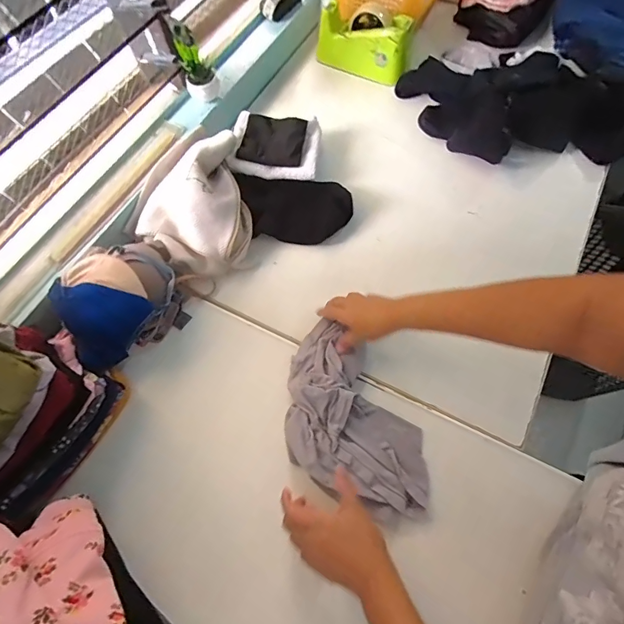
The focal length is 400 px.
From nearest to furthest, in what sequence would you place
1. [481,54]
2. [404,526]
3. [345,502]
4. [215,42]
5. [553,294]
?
[553,294]
[345,502]
[404,526]
[481,54]
[215,42]

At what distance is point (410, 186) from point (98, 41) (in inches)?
27.85

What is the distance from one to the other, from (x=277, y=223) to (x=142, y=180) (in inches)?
9.46

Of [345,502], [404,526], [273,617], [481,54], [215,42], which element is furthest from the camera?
[215,42]

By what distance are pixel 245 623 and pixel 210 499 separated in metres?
0.163

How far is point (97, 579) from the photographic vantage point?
383 mm

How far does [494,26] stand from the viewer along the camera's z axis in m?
0.845

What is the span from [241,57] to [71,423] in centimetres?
79.5

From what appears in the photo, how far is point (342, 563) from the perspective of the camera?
0.399 m

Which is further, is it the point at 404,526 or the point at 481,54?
the point at 481,54

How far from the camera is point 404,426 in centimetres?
53.9

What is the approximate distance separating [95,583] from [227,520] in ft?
0.746

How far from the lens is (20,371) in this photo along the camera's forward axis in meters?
0.426

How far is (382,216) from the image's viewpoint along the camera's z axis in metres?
0.710

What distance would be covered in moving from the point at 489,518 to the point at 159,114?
2.792 ft

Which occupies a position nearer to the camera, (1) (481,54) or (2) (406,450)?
(2) (406,450)

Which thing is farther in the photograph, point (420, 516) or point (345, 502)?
point (420, 516)

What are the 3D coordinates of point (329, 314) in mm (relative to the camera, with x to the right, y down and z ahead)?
(26, 3, 568)

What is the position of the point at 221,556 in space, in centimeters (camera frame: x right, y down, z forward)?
(-12.8, 34.6, 56.0)

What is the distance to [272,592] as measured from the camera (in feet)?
1.816

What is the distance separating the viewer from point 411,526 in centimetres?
48.3

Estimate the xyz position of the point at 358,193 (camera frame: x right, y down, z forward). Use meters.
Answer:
(0.085, -0.216, 0.723)

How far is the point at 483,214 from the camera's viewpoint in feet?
2.279
